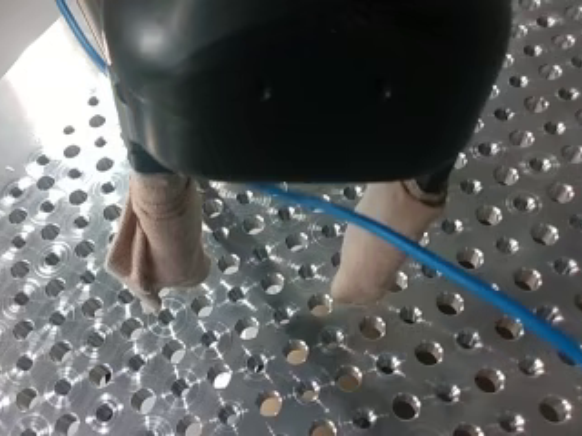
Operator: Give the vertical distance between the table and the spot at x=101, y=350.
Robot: It's 0.0 centimeters up.
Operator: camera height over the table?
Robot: The camera is at 19.0 centimeters.
